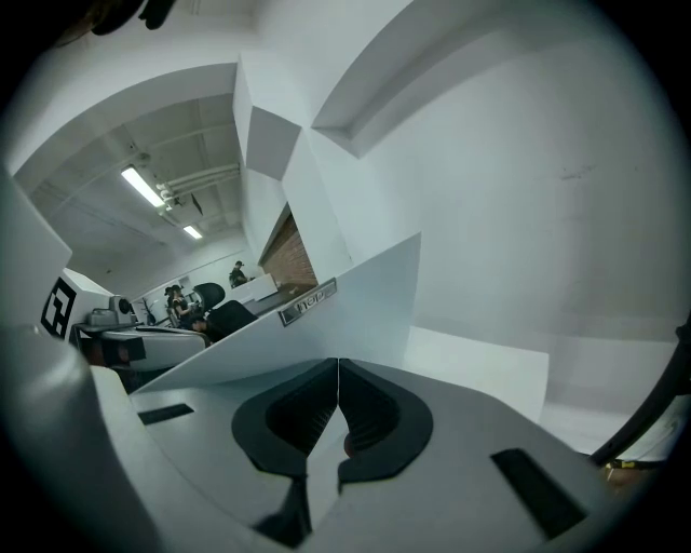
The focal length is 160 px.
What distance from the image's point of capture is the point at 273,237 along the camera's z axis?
1.886 meters

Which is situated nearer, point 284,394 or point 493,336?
point 284,394

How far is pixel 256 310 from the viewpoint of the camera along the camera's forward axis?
1400 mm

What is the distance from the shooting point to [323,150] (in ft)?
1.614

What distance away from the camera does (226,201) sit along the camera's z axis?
304.7 cm

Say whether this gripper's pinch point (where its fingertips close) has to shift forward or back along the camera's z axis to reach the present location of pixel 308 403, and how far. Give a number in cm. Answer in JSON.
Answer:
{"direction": "back", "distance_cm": 3.1}

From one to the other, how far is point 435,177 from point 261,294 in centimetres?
194.9

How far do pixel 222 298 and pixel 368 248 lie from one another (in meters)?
1.140

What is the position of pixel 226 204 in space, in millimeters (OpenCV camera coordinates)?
(-2801, -1766, 3162)

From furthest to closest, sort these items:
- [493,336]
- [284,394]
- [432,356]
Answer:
[493,336] → [432,356] → [284,394]

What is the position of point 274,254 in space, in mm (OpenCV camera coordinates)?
(-1155, -413, 2549)

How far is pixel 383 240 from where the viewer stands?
614 mm

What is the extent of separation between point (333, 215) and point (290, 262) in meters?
1.558

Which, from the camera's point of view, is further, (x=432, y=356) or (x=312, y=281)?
(x=312, y=281)

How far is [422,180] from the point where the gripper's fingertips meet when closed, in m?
0.523

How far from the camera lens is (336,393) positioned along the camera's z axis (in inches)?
3.81

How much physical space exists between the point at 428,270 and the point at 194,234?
5603mm

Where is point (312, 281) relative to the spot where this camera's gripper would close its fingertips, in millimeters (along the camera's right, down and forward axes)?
(-308, -34, 1459)

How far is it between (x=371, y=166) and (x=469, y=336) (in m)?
0.704

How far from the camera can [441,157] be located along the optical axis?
343 mm

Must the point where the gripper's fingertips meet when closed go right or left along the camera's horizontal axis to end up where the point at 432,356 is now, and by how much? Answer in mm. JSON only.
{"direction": "right", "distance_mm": 193}

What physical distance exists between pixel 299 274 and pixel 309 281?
25.3 cm

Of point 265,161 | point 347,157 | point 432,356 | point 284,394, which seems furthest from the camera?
point 265,161

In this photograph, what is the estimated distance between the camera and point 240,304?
3.874 ft

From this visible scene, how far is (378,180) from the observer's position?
539 millimetres

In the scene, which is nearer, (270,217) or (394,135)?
(394,135)

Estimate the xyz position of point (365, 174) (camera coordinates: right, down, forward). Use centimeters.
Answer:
(8.0, -40.9, 57.0)
